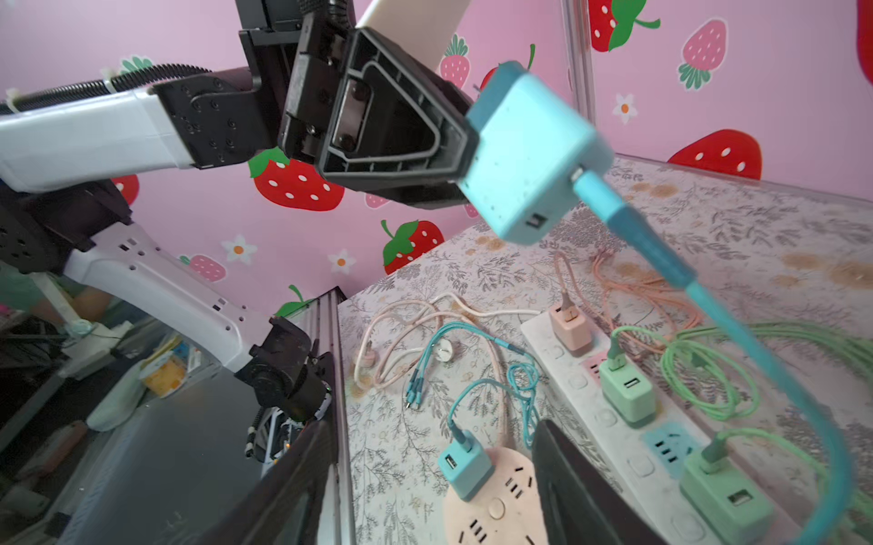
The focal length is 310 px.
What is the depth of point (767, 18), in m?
0.410
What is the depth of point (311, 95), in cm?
14.7
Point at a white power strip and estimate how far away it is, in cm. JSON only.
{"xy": [644, 453], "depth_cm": 26.0}
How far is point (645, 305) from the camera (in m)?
0.395
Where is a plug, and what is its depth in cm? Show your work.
Position in the image: (723, 494)
Opposite edges: (702, 516), (747, 477)
Size in pixels = √((747 − 702)² + (516 − 477)²) = 60 px
Actual size ≈ 4.0 cm
Depth = focal length × actual size ÷ size in pixels = 310 × 4.0 ÷ 60 = 20.7 cm
